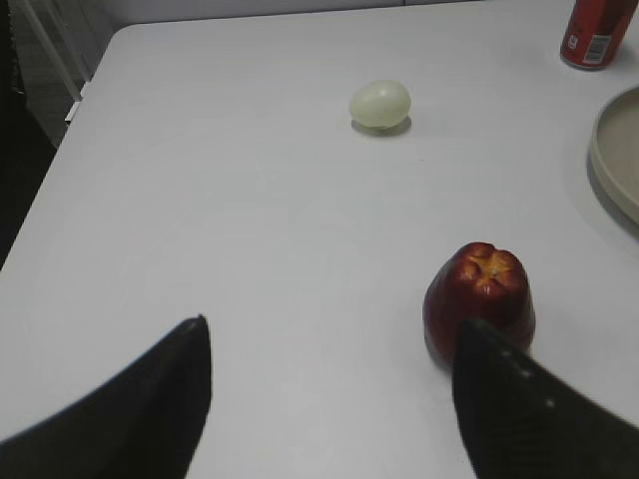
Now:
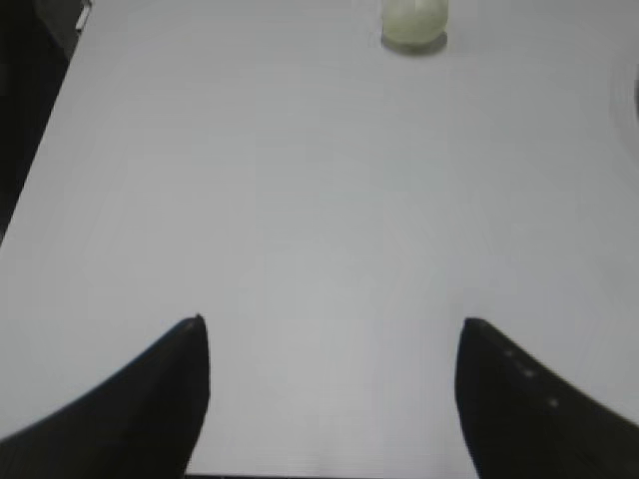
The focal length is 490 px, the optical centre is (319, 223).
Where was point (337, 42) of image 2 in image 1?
[312, 126]
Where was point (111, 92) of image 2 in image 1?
[97, 175]
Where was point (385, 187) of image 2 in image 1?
[359, 258]
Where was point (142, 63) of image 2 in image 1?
[128, 148]
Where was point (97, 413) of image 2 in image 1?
on the gripper
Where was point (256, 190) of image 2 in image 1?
[234, 264]
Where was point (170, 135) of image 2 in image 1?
[152, 214]
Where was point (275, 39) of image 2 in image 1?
[253, 125]
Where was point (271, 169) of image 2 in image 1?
[249, 244]
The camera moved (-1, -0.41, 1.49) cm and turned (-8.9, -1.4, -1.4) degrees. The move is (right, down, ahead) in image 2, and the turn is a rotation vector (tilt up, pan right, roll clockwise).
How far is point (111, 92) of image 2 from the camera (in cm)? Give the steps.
In image 1: (97, 175)
Lens distortion: small
With the camera's turn undone = (97, 175) rotated by (8.9, 1.4, 1.4) degrees = (107, 92)
Shift in x = 107 − 111 = -4 px, too small to triangulate
Depth by eye ≈ 45.6 cm
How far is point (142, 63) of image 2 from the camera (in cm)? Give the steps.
In image 1: (128, 148)
Lens distortion: small
With the camera's turn undone = (128, 148) rotated by (8.9, 1.4, 1.4) degrees = (138, 64)
Shift in x = 138 − 142 = -4 px, too small to triangulate
Depth by eye ≈ 47.2 cm
